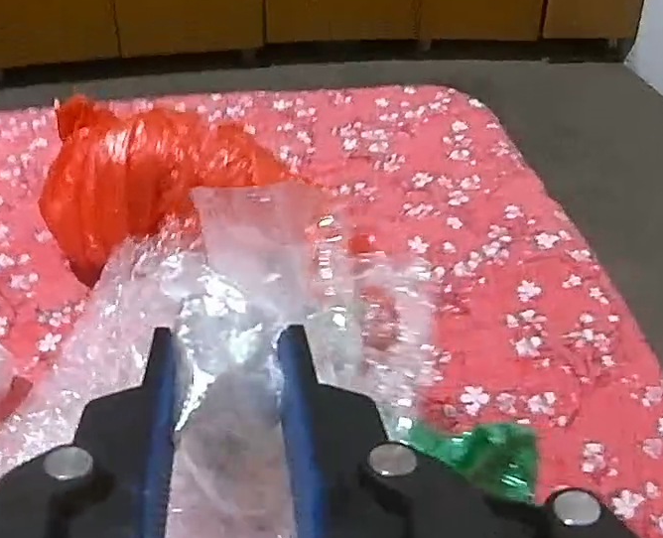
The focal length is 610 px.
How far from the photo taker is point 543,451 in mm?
207

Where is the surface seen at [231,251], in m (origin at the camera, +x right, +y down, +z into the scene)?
(-0.023, -0.004, 0.139)

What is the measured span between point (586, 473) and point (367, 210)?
16.6cm

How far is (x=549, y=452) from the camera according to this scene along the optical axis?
0.206 metres

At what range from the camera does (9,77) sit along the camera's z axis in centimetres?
146.2

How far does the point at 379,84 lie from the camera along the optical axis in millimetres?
1495

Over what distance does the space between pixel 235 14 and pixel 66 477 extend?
1523 millimetres

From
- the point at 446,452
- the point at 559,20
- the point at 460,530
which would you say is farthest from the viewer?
the point at 559,20

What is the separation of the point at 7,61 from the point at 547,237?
153.1cm

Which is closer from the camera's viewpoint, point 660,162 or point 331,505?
point 331,505

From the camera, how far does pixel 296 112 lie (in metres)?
0.374

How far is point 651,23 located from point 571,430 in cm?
179.4

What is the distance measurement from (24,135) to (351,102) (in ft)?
0.702

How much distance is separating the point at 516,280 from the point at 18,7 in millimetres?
1478

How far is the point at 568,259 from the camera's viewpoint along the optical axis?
0.930 feet

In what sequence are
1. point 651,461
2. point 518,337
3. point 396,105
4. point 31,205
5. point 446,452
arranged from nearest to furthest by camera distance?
point 446,452, point 651,461, point 518,337, point 31,205, point 396,105

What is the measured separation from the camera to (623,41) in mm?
1685

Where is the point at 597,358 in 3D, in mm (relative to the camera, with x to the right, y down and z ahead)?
(113, 40, 239)

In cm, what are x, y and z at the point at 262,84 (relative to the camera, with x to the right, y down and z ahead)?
(-16.7, -45.8, 146.5)

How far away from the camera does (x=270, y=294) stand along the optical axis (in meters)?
0.134

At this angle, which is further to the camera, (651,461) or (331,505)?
(651,461)

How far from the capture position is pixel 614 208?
1.179 m

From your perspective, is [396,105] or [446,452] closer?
[446,452]
